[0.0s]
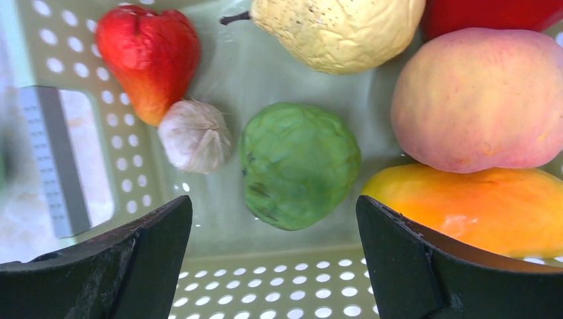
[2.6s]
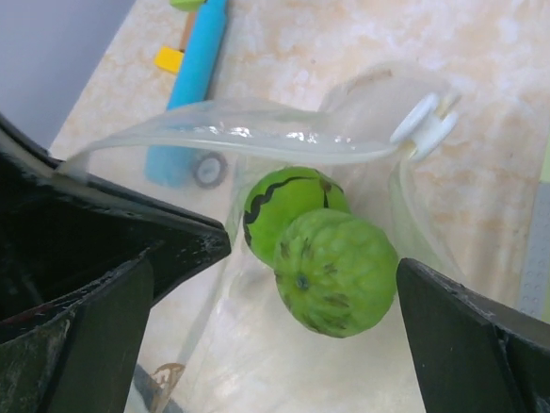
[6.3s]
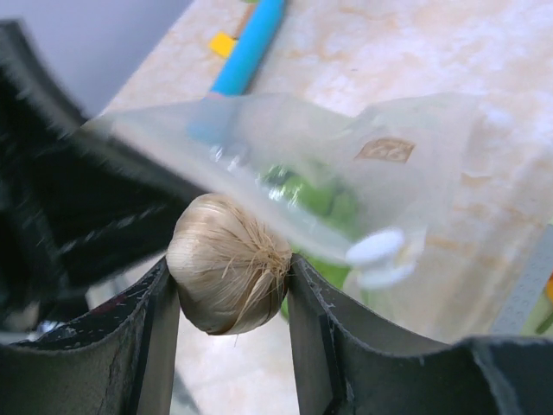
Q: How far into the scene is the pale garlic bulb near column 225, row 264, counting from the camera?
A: Roughly 12.0 cm
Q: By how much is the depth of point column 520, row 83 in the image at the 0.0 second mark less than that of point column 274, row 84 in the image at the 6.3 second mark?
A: 30.6 cm
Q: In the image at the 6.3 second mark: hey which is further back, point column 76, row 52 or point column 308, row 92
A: Point column 76, row 52
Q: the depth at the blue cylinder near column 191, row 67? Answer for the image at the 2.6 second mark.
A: Roughly 42.5 cm
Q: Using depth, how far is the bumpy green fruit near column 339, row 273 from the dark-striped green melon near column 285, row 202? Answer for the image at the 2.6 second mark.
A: Roughly 7.1 cm
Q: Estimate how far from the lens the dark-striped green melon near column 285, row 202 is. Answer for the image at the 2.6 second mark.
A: Roughly 27.4 cm
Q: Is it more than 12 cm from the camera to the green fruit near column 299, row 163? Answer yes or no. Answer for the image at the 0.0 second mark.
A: Yes
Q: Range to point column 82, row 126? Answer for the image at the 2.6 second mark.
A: Roughly 52.7 cm
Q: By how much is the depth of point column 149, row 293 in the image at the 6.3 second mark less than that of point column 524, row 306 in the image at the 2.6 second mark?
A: 10.1 cm
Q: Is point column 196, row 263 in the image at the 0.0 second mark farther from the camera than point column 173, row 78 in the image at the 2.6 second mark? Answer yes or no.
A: No
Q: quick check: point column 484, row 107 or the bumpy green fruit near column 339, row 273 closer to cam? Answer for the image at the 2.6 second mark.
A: The bumpy green fruit near column 339, row 273
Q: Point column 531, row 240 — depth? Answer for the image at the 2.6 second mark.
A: Roughly 20.3 cm
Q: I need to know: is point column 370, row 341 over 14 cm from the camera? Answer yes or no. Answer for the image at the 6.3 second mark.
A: No
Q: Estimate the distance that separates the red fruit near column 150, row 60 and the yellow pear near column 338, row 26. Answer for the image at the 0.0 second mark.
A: Roughly 10.6 cm
